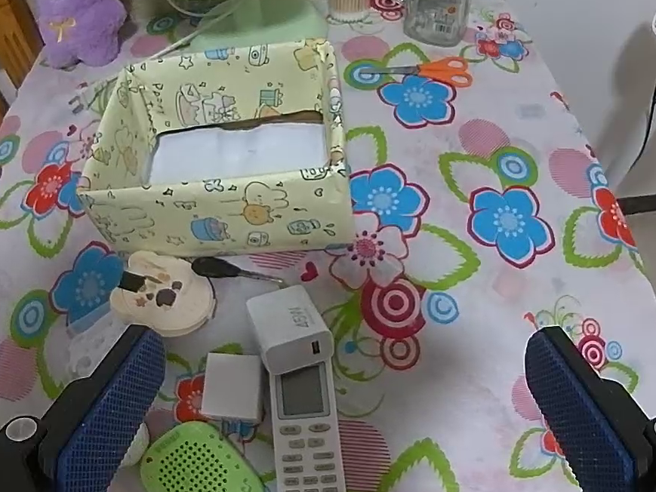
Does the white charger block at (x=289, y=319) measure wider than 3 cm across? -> Yes
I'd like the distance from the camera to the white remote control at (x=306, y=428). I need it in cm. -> Roughly 27.7 cm
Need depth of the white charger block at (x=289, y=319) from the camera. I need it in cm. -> Roughly 30.0 cm
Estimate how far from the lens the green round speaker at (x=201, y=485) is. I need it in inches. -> Roughly 10.2 in
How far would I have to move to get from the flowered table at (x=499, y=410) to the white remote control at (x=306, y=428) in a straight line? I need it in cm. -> Roughly 13.6 cm
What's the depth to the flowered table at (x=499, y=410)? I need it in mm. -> Roughly 295 mm
